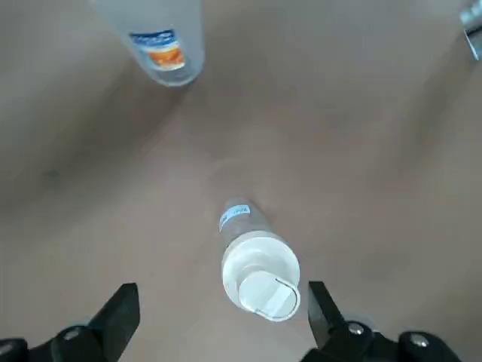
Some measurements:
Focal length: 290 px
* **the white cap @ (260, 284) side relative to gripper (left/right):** right
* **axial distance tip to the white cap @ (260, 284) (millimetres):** 29
